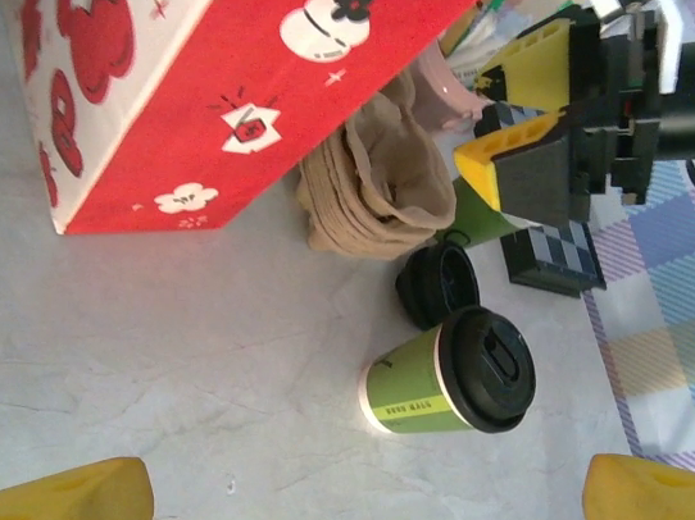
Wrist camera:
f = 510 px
### Is the takeout coffee inside a full-height crop that spans from the image's left edge to the gripper?
no

### If the hand sits mid-frame, which side of it, right or left, has less room to spare because of the takeout coffee?
right

### To slide the red printed paper bag seen at (204, 87) toward the centre of the photo, which side of it should you push on, left or right?
left

